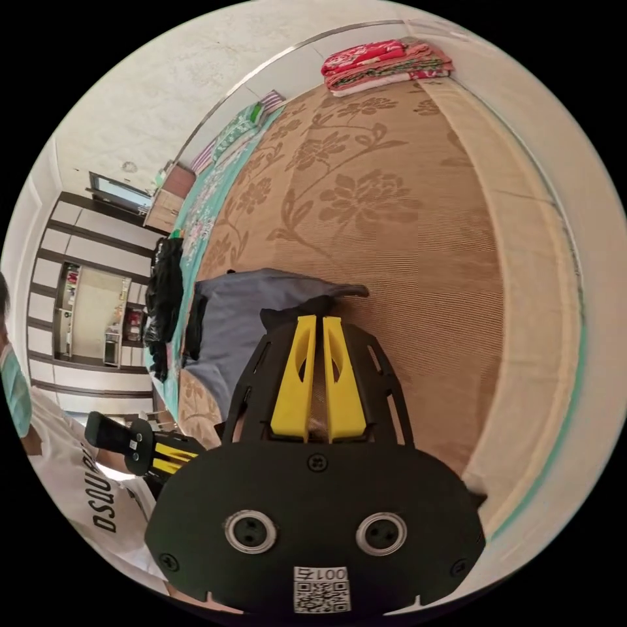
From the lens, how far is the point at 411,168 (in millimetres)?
241

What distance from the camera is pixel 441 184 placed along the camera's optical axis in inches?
8.26

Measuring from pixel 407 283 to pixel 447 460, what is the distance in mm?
250

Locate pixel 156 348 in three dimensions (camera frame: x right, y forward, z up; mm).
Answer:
(-820, 722, -151)

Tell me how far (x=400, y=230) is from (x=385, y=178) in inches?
5.11

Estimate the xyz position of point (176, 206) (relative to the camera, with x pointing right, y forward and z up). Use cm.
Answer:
(-158.2, 148.4, 127.4)

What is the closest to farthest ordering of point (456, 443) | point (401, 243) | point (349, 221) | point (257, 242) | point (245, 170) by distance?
point (456, 443) < point (401, 243) < point (349, 221) < point (257, 242) < point (245, 170)

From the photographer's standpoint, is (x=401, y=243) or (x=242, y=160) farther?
(x=242, y=160)

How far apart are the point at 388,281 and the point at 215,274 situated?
1.855 ft

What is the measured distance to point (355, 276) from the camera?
28.0 centimetres

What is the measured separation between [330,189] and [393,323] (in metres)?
0.315

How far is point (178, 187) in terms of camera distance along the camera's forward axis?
129.4 cm

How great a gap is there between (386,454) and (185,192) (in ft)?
7.820

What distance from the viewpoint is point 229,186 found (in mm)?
694

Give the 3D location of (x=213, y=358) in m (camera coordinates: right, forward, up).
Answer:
(-0.292, 0.470, -0.112)

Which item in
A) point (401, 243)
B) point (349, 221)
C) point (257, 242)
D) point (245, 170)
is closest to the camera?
point (401, 243)

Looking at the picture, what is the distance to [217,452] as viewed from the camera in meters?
0.044

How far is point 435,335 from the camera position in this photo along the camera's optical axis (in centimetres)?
20.1

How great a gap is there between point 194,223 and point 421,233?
1.153 meters

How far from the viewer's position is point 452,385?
0.177 m

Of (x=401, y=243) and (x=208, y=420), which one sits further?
(x=208, y=420)

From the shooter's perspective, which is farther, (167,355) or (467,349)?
(167,355)

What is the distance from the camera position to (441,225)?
20.9cm
